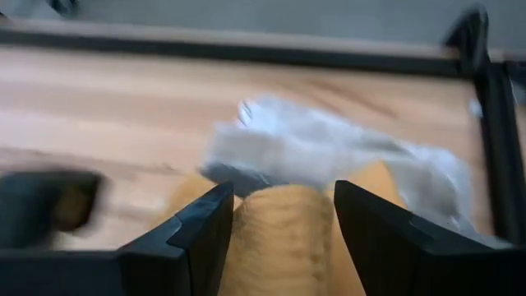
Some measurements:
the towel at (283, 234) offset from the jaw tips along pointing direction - 1.2 centimeters
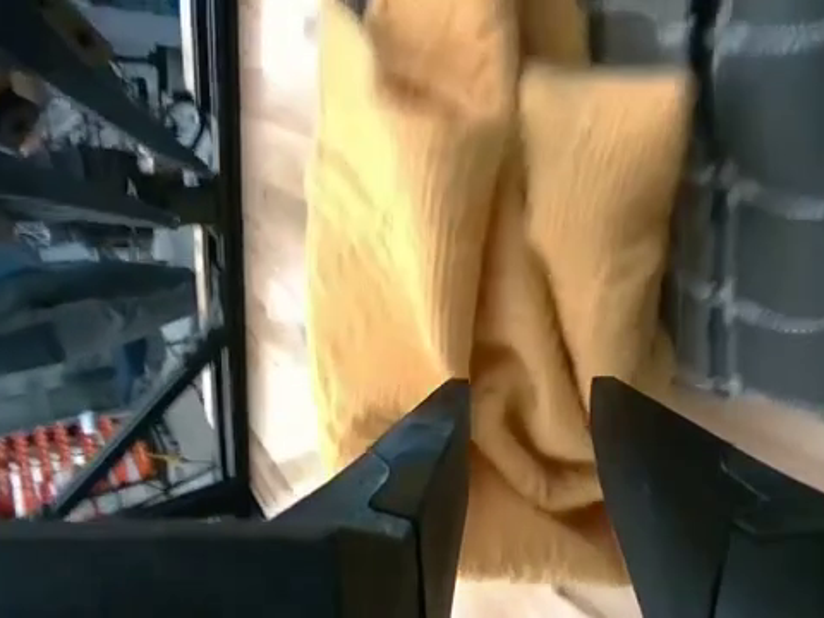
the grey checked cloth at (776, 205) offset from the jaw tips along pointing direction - 2.6 centimeters
